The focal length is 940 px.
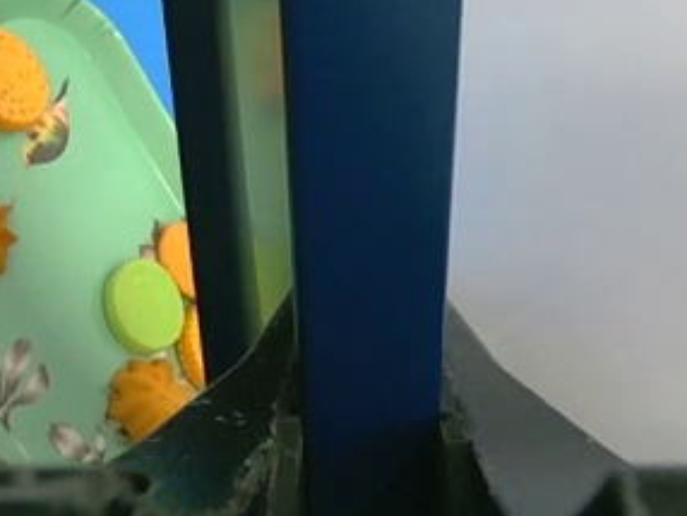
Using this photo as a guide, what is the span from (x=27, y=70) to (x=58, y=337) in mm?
119

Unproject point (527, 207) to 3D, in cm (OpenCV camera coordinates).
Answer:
(13.3, -3.7, 67.8)

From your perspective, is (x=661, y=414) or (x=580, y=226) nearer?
(x=580, y=226)

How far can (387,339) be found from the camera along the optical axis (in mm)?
90

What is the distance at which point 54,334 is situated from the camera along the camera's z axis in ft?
1.318

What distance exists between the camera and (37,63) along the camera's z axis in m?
0.424

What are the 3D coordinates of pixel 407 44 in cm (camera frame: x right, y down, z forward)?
(0.5, -1.7, 7.2)

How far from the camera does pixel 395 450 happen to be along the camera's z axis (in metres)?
0.098

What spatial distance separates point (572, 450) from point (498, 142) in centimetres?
59.1

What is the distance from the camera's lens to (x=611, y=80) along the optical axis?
60.7 cm

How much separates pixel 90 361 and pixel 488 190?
356mm

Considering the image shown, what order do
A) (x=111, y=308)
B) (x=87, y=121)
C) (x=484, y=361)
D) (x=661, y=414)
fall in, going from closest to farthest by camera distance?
(x=484, y=361), (x=111, y=308), (x=87, y=121), (x=661, y=414)

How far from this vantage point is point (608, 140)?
2.068 ft

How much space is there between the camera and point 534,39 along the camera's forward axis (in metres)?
0.608

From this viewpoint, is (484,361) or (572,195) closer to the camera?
(484,361)

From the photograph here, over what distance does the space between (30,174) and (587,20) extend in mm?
361

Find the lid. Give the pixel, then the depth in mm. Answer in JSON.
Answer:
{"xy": [375, 30], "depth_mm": 72}

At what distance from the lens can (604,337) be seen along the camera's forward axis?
0.717m
